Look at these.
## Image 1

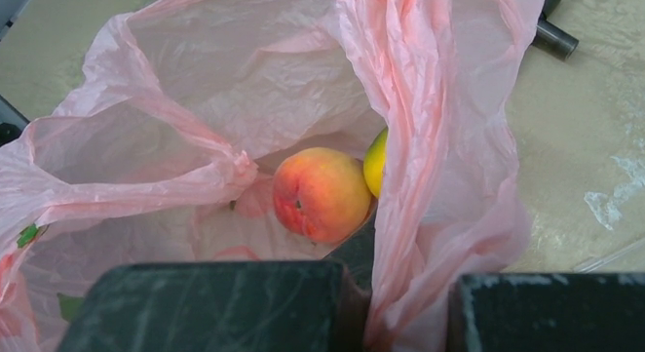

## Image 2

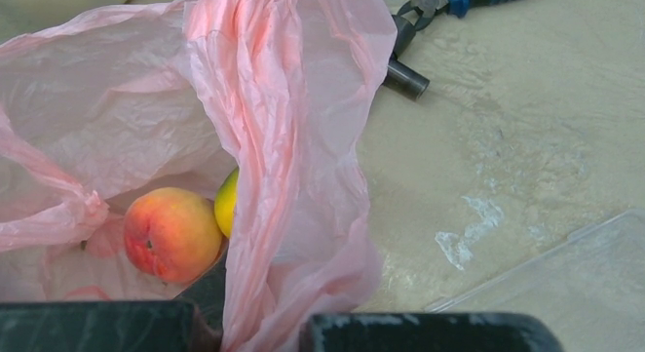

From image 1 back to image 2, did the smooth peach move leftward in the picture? Yes
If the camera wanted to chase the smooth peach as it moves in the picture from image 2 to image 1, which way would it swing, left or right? Right
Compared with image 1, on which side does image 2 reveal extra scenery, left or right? Right
